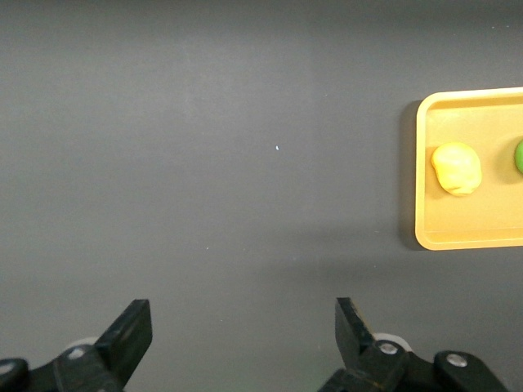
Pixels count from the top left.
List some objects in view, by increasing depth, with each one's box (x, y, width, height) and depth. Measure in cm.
yellow lemon: [431, 142, 51, 54]; 50.5 cm
yellow tray: [415, 87, 108, 163]; 53.4 cm

